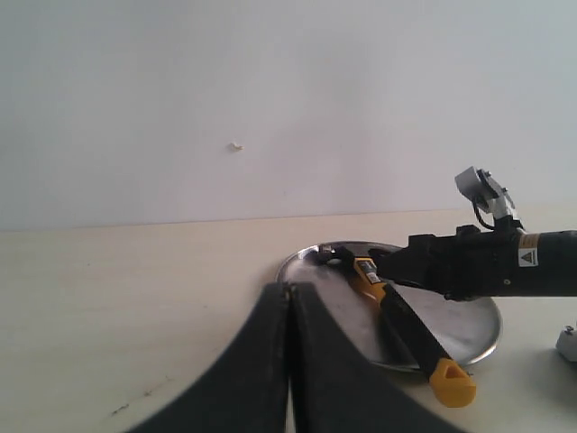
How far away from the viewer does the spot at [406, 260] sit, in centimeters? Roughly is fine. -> 45 centimeters
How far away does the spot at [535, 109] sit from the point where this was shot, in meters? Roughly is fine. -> 0.83 meters
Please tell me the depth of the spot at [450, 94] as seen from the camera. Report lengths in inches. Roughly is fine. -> 30 inches
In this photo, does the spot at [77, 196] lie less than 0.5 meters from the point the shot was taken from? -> no
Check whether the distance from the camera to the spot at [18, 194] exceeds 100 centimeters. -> no
